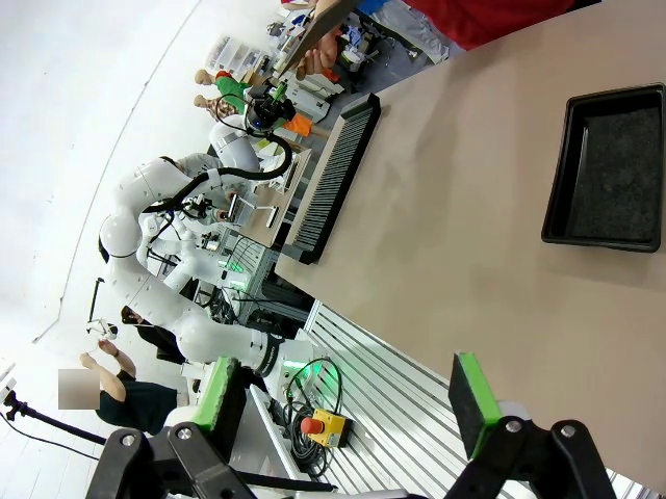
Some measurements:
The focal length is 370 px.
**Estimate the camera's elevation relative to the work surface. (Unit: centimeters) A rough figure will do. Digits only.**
36

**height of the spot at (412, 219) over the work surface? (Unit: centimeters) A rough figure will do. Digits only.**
0

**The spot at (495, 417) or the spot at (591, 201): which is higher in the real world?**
spot at (495, 417)

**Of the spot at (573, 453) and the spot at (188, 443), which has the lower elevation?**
spot at (573, 453)

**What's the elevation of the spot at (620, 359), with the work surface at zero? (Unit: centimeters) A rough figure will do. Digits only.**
0

